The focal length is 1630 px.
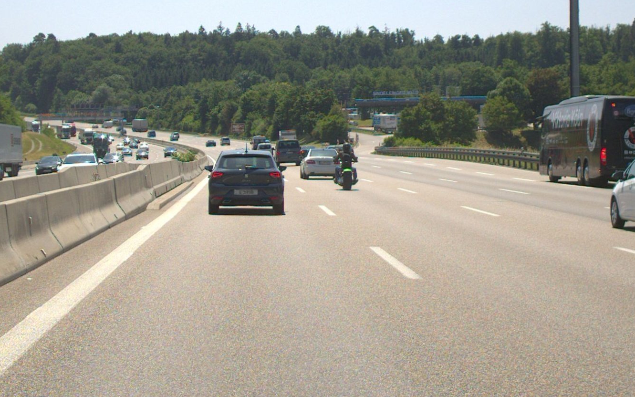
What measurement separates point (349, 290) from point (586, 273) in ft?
12.7

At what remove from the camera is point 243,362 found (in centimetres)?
1141

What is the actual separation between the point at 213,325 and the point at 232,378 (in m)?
3.07

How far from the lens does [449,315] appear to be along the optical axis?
1461cm

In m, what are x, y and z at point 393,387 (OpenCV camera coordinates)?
(0.48, 1.17, 10.26)

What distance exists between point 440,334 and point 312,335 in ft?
3.52

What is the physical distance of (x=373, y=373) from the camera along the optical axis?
35.7 feet

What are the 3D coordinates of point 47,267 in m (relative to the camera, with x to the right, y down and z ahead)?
(-3.17, 0.81, 19.15)

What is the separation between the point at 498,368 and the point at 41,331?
387 cm

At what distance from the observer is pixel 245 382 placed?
34.1 feet

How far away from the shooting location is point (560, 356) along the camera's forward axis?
39.2ft

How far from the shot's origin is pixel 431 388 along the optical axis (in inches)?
400

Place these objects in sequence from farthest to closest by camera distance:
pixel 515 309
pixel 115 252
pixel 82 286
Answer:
1. pixel 115 252
2. pixel 82 286
3. pixel 515 309

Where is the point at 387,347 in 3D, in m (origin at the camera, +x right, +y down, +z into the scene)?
(0.52, 1.11, 12.27)

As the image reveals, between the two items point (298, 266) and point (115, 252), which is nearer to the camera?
point (298, 266)

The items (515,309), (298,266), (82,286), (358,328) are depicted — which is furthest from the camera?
(298,266)

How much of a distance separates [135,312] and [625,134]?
48725 mm

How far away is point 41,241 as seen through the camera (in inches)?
791

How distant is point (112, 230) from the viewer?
27210mm

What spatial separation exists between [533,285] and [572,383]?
7422mm

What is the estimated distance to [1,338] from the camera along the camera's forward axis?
12505 mm

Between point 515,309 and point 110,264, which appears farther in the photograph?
point 110,264

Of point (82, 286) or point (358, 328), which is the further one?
point (82, 286)
